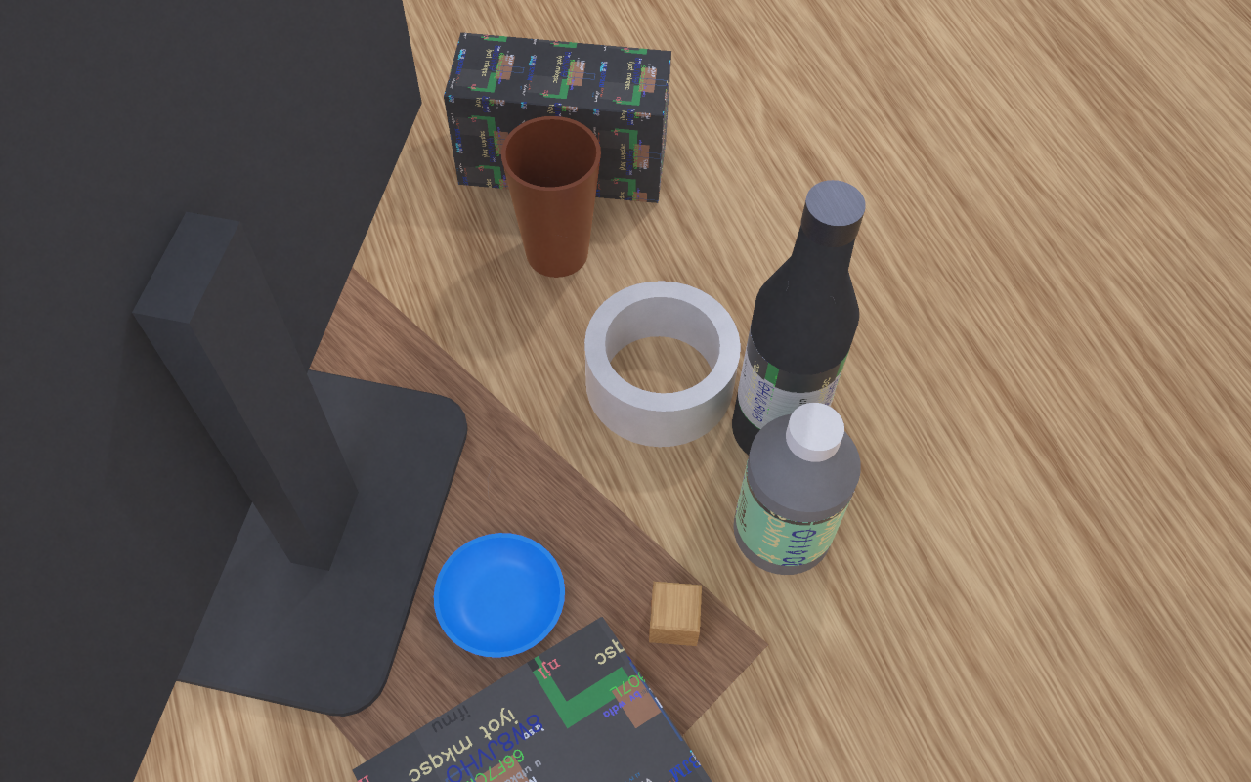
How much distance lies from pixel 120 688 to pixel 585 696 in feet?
0.813

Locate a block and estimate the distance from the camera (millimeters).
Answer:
(675, 613), 658 millimeters

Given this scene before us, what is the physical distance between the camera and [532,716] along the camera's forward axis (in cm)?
63.3

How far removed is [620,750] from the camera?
624 mm

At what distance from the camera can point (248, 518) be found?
70.6 cm

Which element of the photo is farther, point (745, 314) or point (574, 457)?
point (745, 314)

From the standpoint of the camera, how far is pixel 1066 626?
68.9cm

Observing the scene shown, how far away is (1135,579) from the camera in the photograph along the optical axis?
27.77 inches

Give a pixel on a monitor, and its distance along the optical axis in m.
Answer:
(196,369), 0.492 m

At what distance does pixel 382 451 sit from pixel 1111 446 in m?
0.489

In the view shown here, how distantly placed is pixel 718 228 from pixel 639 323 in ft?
0.397

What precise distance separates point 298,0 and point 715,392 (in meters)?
0.336

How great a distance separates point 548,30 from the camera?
3.135ft

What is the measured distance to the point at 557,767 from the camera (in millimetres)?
619

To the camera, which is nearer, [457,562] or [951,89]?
[457,562]

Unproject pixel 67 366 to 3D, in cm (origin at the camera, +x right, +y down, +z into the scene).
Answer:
(-21.3, -1.0, 42.5)

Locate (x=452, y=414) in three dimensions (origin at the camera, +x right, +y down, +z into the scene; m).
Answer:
(-0.116, 0.016, 0.747)

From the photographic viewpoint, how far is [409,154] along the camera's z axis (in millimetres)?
880
